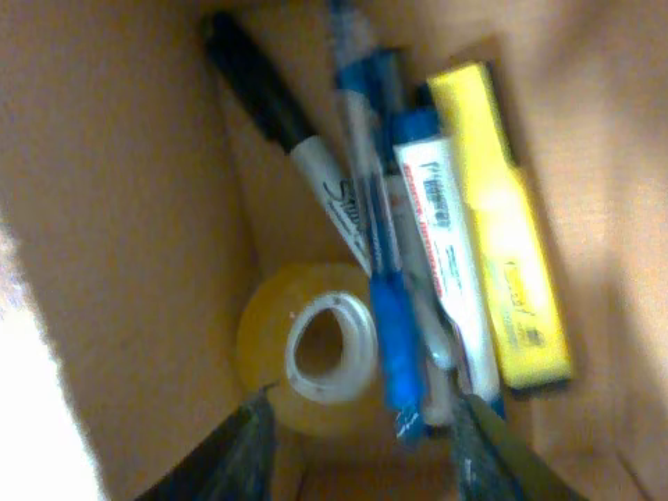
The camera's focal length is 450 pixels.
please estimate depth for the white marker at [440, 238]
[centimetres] 13.6
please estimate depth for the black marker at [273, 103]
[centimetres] 14.9
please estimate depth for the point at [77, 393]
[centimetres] 8.4
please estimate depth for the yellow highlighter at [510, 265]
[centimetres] 14.6
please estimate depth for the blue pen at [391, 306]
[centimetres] 14.1
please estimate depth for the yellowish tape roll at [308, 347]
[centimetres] 15.1
